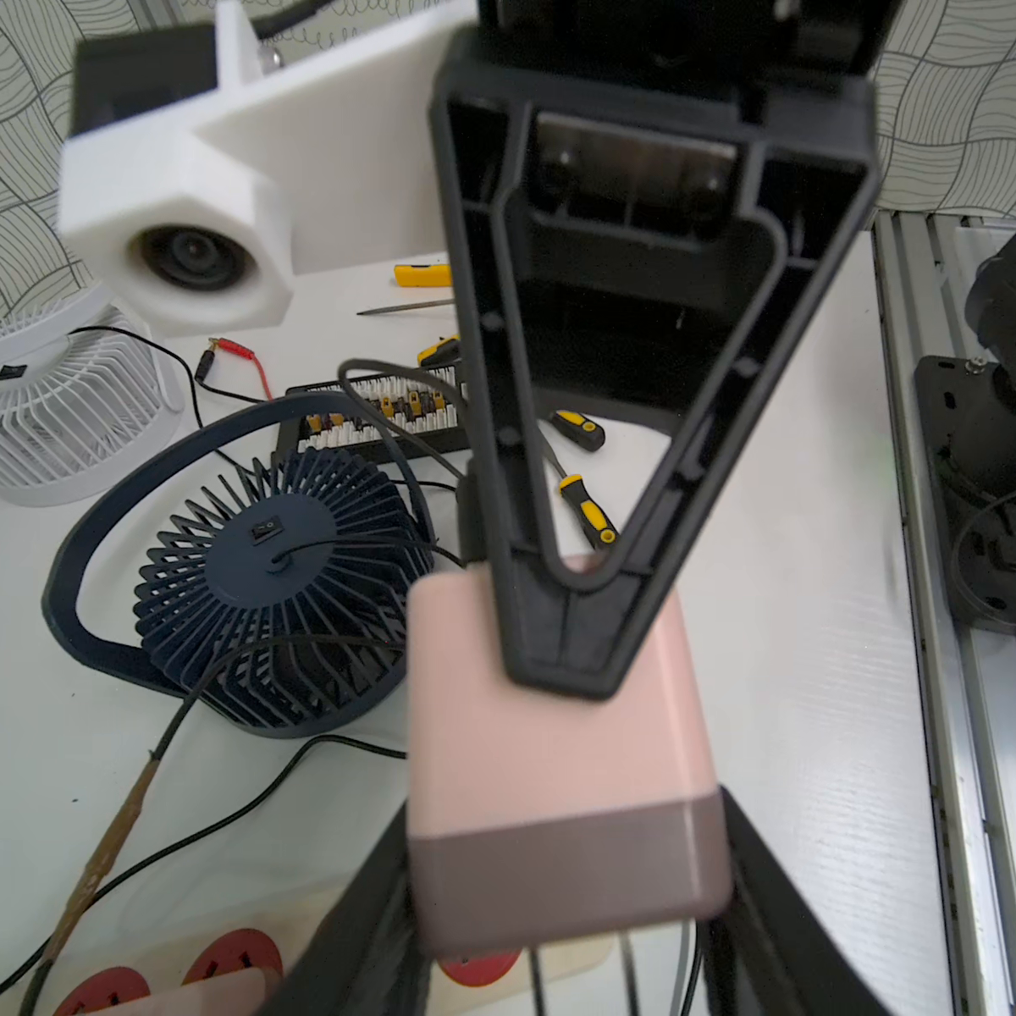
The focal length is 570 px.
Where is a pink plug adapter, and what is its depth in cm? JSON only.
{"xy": [565, 827], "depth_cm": 7.4}
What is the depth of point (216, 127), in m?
0.098
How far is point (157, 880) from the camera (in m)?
0.249
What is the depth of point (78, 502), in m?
0.382
